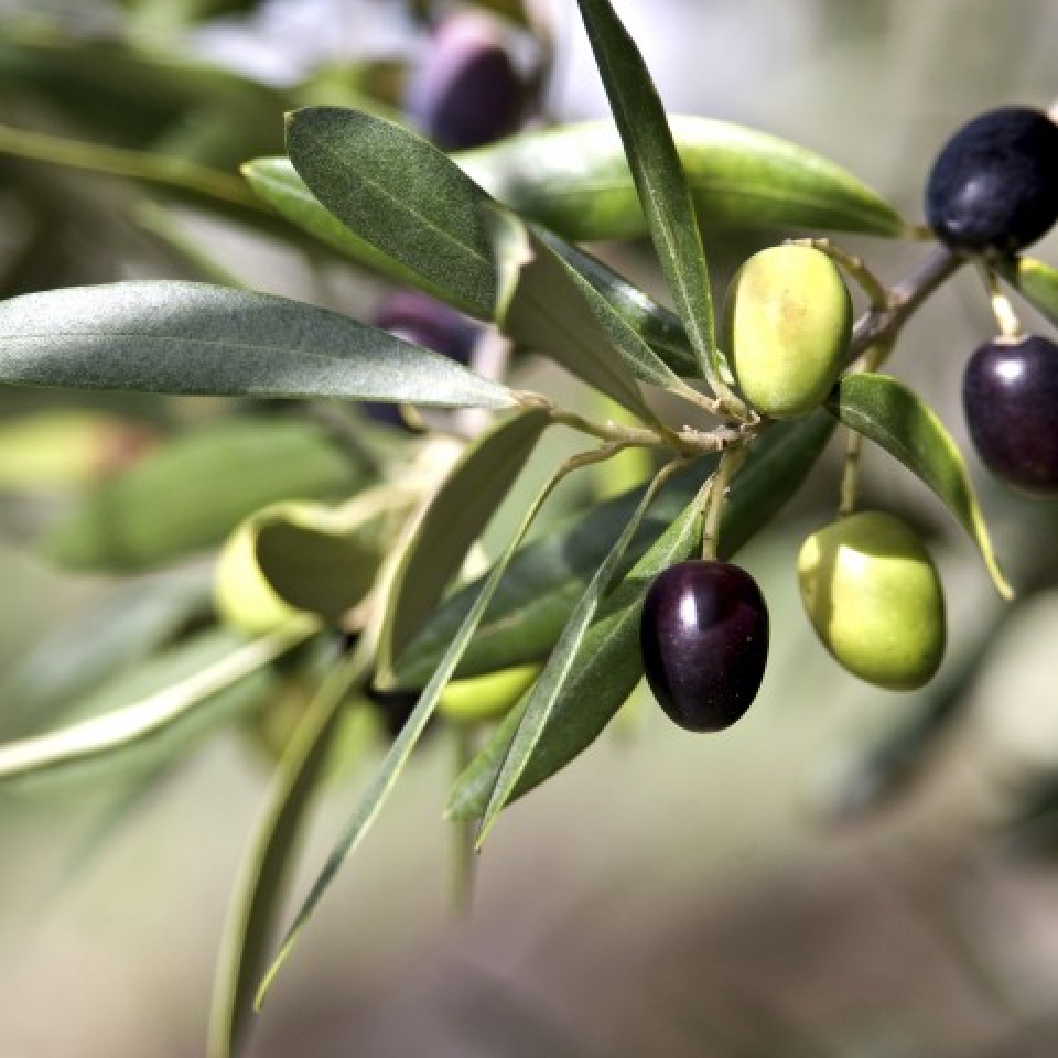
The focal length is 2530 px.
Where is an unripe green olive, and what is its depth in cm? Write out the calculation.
Location: (876, 598)
Edges: (838, 521), (918, 686)
Apparent size = √((918 − 838)² + (686 − 521)²) = 183 px
Real size ≈ 2.1 cm
Depth = focal length × real size ÷ apparent size = 2530 × 2.1 ÷ 183 = 29.0 cm
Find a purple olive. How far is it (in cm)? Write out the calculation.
Location: (704, 642)
Edges: (704, 560), (706, 730)
Apparent size = √((706 − 704)² + (730 − 560)²) = 170 px
Real size ≈ 1.8 cm
Depth = focal length × real size ÷ apparent size = 2530 × 1.8 ÷ 170 = 26.8 cm
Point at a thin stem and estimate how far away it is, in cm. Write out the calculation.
Location: (717, 501)
Edges: (704, 556), (730, 450)
Apparent size = √((730 − 704)² + (556 − 450)²) = 109 px
Real size ≈ 1.2 cm
Depth = focal length × real size ÷ apparent size = 2530 × 1.2 ÷ 109 = 27.9 cm
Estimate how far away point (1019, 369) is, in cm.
29.6
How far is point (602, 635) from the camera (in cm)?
28.9
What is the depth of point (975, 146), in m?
0.316
